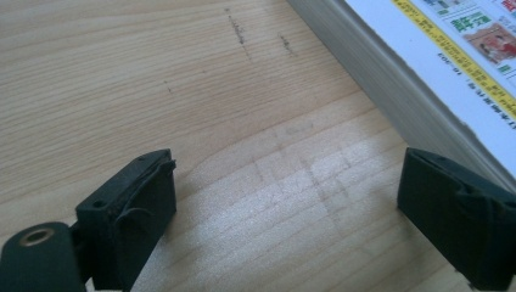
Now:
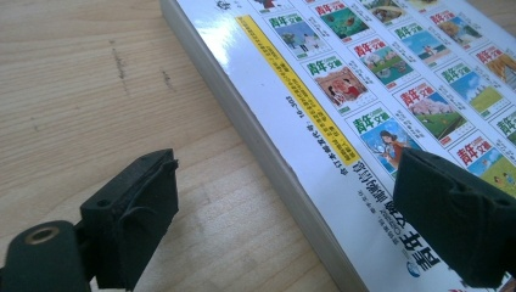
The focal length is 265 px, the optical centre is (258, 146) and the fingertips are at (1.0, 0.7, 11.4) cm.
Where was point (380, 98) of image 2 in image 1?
out of view
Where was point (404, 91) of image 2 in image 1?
out of view
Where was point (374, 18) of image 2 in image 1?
out of view
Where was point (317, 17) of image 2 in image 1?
out of view
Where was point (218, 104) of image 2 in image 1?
[343, 68]
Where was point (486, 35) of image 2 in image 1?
out of view
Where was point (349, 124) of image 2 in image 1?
[513, 84]
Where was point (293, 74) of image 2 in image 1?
[439, 31]
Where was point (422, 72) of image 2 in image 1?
out of view
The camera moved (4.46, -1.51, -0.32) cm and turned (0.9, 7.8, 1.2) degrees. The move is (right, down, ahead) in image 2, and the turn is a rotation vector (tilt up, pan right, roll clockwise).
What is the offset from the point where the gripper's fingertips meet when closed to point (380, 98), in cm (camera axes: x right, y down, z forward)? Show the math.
Match in image 1: out of view, so can't triangulate
Depth by eye ≈ 13.3 cm
Right of the camera = (x − centre x) × depth ÷ focal length = (380 − 258) × 13.3 ÷ 265 = 6.1 cm
Down from the camera = (y − centre y) × depth ÷ focal length = (98 − 146) × 13.3 ÷ 265 = -2.4 cm
Offset = (right, down, depth) − fingertips = (6.1, -2.4, 13.3) − (1.0, 0.7, 11.4) = (5.1, -3.1, 1.9) cm
Would the fingertips close on that exact spot? no
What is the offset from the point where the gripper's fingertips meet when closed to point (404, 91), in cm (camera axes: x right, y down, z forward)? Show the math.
Match in image 1: out of view, so can't triangulate
Depth by eye ≈ 13.7 cm
Right of the camera = (x − centre x) × depth ÷ focal length = (404 − 258) × 13.7 ÷ 265 = 7.5 cm
Down from the camera = (y − centre y) × depth ÷ focal length = (91 − 146) × 13.7 ÷ 265 = -2.8 cm
Offset = (right, down, depth) − fingertips = (7.5, -2.8, 13.7) − (1.0, 0.7, 11.4) = (6.5, -3.5, 2.3) cm
Would the fingertips close on that exact spot? no
